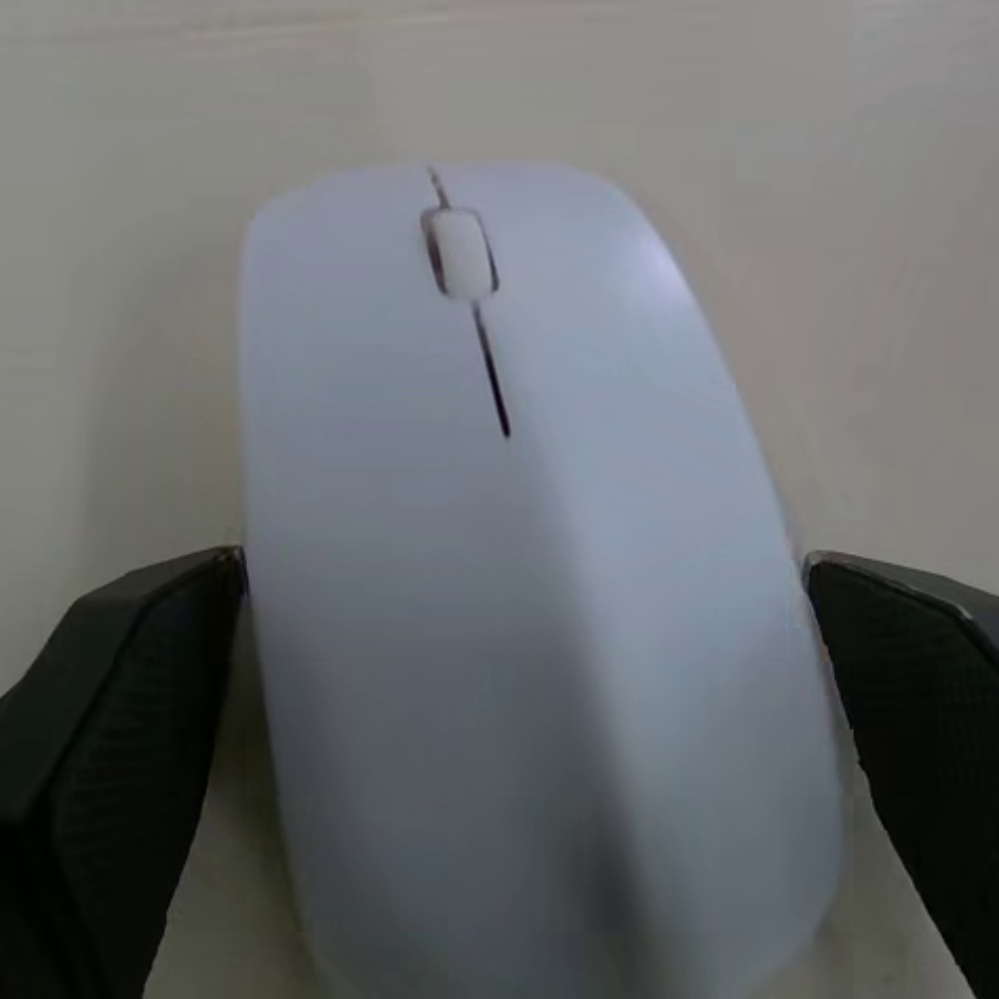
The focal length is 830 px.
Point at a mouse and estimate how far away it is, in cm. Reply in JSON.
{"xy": [549, 702], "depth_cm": 7.1}
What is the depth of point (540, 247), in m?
0.101
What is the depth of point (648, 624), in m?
0.075
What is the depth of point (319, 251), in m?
0.100
